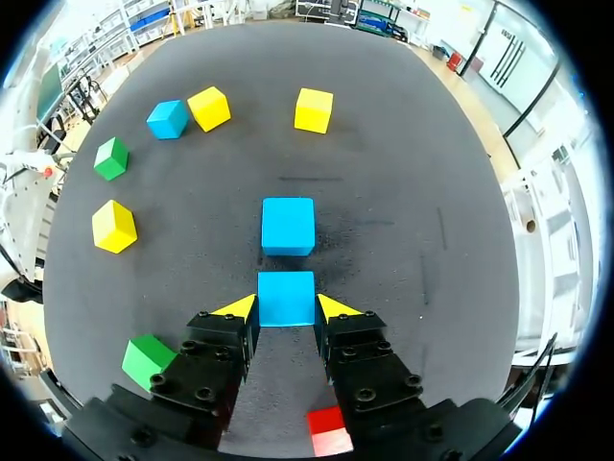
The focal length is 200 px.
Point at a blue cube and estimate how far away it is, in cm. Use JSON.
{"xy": [287, 298], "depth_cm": 10.2}
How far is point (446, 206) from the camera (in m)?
0.16
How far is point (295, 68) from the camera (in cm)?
21.9
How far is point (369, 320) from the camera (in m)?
0.07
